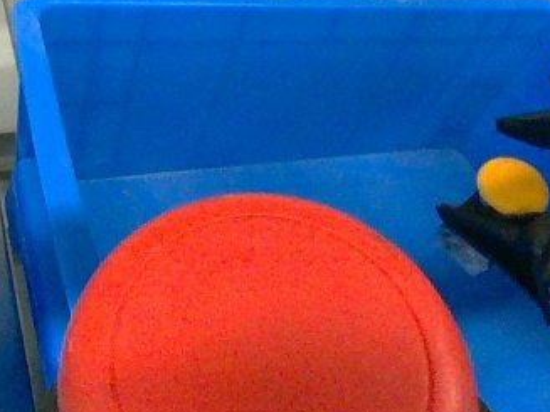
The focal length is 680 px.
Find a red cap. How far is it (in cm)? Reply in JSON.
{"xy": [266, 374], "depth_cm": 6.1}
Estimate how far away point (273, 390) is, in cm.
6.1
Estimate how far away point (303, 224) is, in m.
0.071
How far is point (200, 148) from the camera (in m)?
0.513
